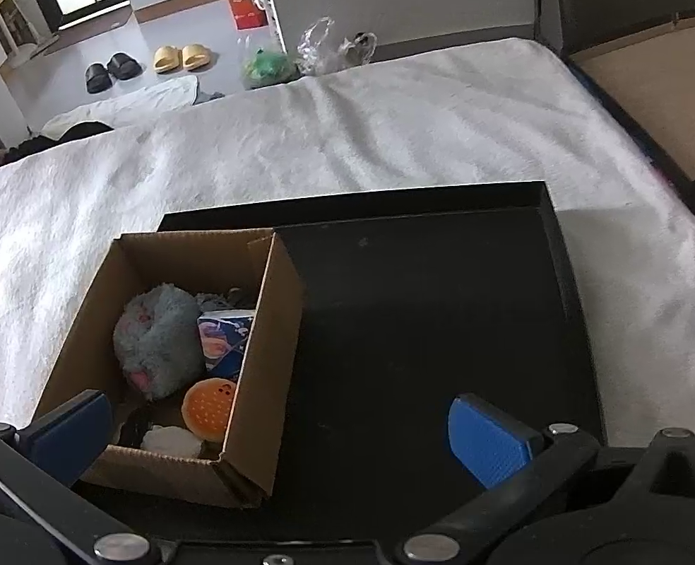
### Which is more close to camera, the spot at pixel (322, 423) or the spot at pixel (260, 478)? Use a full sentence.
Looking at the spot at pixel (322, 423) and the spot at pixel (260, 478), what sits nearer the lens is the spot at pixel (260, 478).

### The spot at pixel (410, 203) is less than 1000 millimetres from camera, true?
Yes.

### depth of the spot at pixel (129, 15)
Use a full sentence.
The camera sees the spot at pixel (129, 15) at a depth of 2522 millimetres.

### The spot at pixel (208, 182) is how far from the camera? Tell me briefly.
The depth of the spot at pixel (208, 182) is 614 millimetres.

